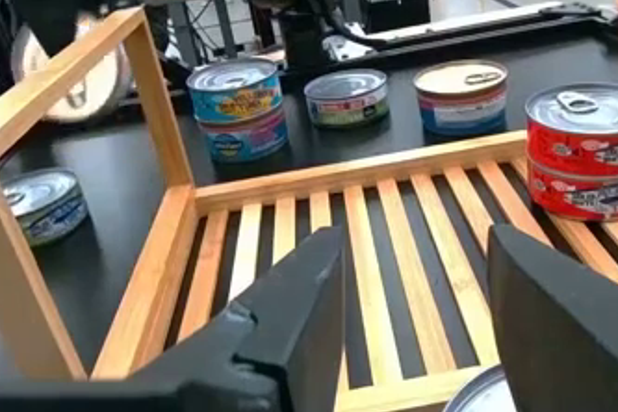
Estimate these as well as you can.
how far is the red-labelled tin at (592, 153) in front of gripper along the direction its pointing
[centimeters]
25.6 cm
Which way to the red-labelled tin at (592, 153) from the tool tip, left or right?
right
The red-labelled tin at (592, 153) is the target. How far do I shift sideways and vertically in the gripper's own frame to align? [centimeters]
13.9 cm right, then 7.6 cm down
